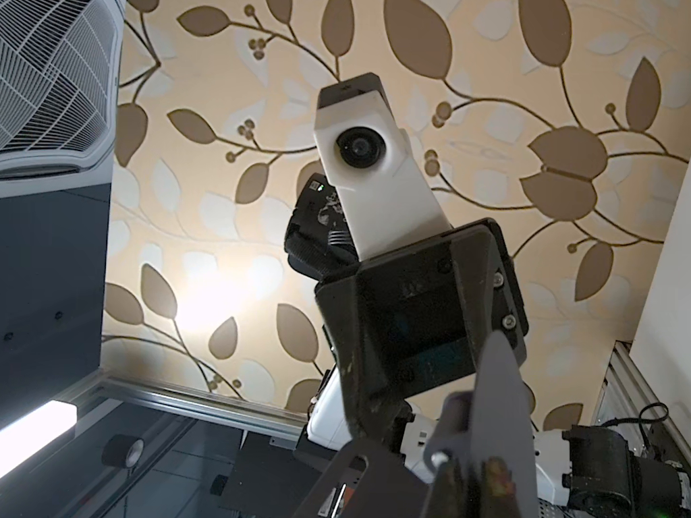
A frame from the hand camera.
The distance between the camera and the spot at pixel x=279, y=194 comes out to 87.8 cm.
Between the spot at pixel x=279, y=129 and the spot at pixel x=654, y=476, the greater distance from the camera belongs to the spot at pixel x=279, y=129.
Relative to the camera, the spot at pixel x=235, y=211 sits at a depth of 91.2 cm.
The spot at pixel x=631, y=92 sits 64.5 cm from the camera.
